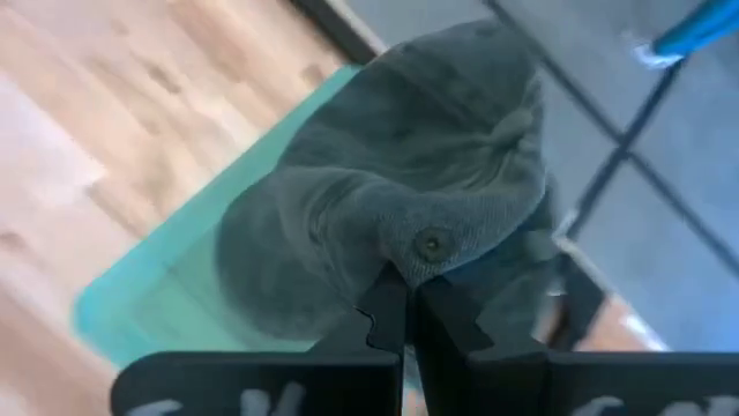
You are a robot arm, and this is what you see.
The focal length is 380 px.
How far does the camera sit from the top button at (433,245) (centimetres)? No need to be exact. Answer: 10 centimetres
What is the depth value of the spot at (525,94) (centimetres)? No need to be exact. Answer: 14 centimetres
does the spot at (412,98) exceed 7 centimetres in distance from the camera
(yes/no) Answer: Yes
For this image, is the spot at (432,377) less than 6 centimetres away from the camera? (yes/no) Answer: No
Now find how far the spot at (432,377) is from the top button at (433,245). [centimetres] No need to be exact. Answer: 4 centimetres
